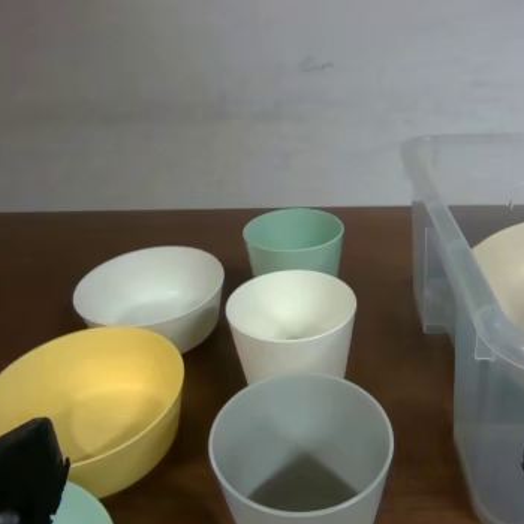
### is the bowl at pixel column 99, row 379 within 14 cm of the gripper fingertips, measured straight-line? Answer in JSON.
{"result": false}

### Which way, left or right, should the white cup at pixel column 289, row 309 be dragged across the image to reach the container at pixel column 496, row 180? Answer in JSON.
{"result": "right"}

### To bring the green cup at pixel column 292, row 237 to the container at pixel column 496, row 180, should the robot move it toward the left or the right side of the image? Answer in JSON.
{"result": "right"}

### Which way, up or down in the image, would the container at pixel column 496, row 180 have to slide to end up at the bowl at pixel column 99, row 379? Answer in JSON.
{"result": "down"}

